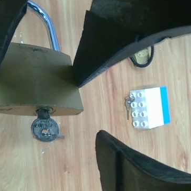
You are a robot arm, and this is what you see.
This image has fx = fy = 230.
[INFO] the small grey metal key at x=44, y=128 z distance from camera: 0.145 m
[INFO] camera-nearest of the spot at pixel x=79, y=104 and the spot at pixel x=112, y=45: the spot at pixel x=112, y=45
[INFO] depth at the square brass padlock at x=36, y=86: 0.146 m
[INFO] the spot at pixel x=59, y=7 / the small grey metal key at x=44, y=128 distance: 0.232 m
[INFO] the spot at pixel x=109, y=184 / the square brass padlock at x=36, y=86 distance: 0.076 m
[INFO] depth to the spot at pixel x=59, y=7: 0.324 m
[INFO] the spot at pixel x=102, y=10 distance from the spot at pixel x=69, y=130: 0.201 m
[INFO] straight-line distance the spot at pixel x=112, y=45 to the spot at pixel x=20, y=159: 0.194 m
